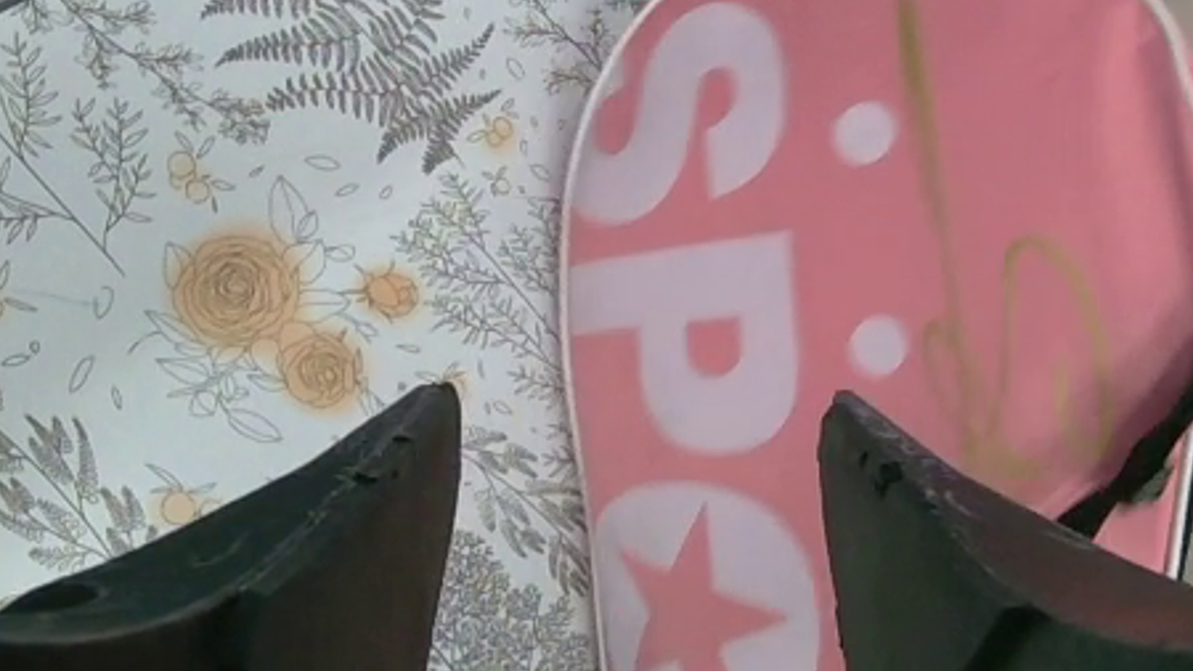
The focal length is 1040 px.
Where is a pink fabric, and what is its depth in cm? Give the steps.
Position in the image: (953, 226)
Edges: (574, 411), (1180, 391)
Span in the image = √((1180 − 574)² + (411 − 391)²) = 606 px
Physical span ≈ 21.3 cm
Distance = focal length × physical span ÷ span in the image = 1040 × 21.3 ÷ 606 = 36.6 cm
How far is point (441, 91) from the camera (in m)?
0.417
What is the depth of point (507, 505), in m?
0.413
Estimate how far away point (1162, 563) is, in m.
0.303
